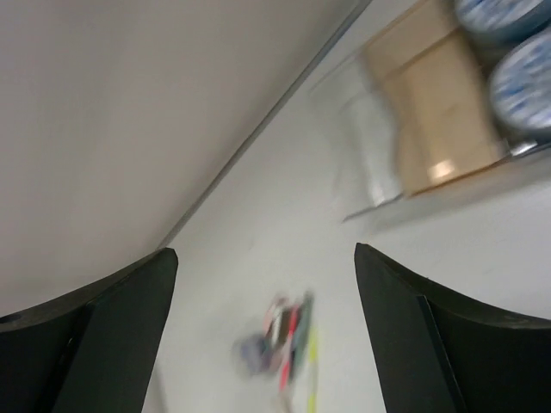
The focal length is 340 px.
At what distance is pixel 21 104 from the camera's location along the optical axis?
1.270ft

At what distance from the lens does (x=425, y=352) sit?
79 mm

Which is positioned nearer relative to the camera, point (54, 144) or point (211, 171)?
point (54, 144)

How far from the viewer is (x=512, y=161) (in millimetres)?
286

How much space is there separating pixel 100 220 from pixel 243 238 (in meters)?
0.306

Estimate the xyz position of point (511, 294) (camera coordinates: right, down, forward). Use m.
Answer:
(0.202, 0.074, 0.290)

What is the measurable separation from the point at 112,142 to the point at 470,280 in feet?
1.588

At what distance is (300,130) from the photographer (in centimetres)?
48.3

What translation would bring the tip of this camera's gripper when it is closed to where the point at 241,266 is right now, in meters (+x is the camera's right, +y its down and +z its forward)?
(-0.056, 0.079, 0.435)

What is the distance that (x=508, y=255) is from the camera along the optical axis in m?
0.293

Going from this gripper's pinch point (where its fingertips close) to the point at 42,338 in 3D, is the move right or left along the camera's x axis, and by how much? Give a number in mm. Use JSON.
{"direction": "left", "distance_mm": 40}

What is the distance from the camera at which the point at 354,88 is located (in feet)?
1.357

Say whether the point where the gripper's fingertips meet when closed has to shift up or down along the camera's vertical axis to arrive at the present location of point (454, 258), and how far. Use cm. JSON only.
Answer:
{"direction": "down", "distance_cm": 2.9}

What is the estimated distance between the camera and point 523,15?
22.2 centimetres

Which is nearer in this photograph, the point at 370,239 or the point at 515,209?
the point at 515,209

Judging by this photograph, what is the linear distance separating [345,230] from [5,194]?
1.659 ft

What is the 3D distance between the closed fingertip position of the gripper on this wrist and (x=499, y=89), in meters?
0.204

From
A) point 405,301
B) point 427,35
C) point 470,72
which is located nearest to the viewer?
point 405,301

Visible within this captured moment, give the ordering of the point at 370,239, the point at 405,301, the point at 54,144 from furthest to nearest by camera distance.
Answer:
the point at 54,144 → the point at 370,239 → the point at 405,301

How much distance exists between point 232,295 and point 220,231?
118mm

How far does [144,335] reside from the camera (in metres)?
0.113

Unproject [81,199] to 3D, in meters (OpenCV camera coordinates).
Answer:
(-0.340, -0.017, 0.586)

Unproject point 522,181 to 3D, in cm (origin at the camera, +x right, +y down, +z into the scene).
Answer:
(20.8, -2.4, 28.6)

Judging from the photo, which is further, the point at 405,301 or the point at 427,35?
the point at 427,35

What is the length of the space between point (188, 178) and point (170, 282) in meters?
0.526

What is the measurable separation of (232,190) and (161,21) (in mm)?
304

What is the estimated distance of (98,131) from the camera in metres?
0.463
